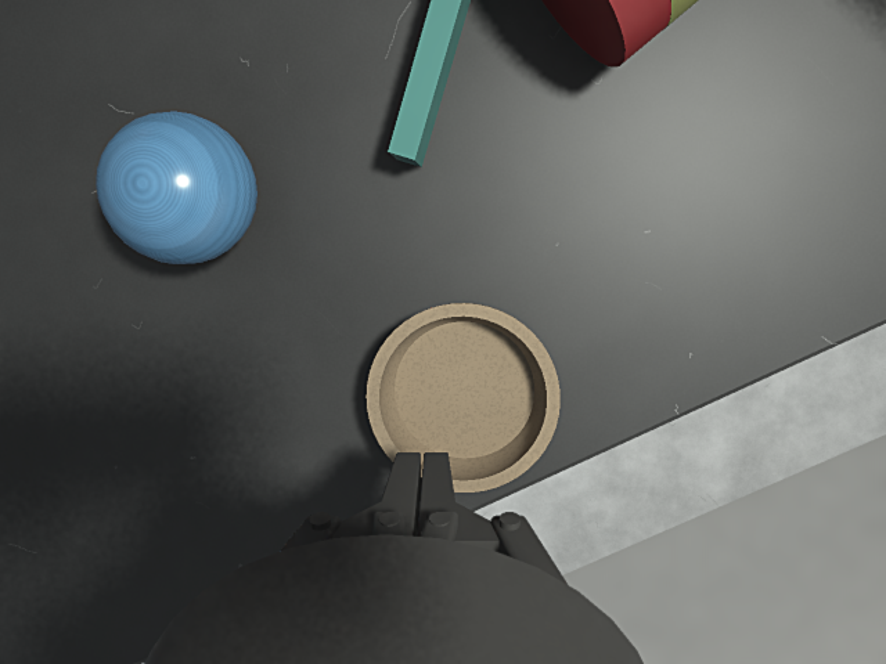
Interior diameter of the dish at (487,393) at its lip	0.054 m
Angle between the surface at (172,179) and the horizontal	23°
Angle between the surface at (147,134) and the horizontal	37°
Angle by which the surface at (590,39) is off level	90°
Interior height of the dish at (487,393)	0.013 m
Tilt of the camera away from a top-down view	9°
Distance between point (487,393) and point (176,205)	0.113 m
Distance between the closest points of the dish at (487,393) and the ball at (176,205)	0.055 m
